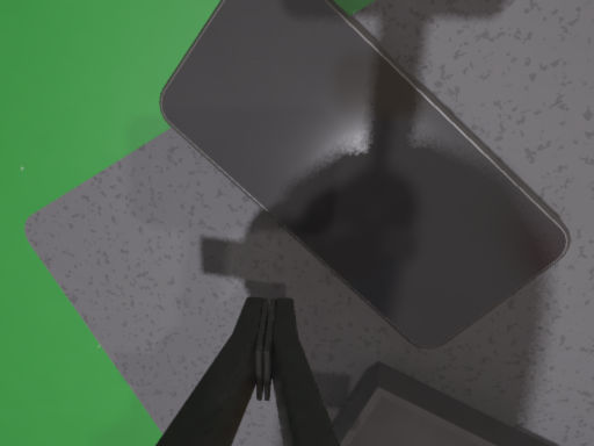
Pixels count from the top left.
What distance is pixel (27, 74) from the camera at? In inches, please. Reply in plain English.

Its depth is about 6.4 inches.

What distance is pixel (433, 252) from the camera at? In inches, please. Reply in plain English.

Its depth is about 5.6 inches.

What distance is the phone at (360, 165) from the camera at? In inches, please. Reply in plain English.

Its depth is about 5.5 inches.

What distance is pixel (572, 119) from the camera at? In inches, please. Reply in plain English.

Its depth is about 5.1 inches.

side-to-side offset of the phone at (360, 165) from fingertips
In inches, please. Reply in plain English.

For the phone at (360, 165): 1.2 inches right.

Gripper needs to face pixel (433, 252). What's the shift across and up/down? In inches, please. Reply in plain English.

Approximately 2.3 inches right and 1.0 inches up.

